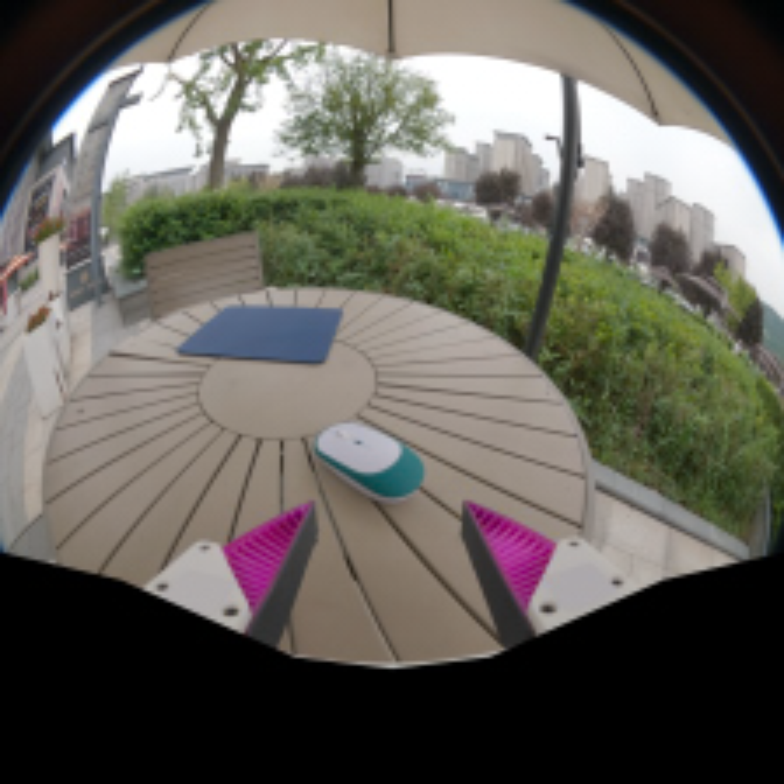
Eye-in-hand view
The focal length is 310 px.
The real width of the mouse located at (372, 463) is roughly 5 cm.
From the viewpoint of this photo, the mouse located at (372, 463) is 24 cm away.
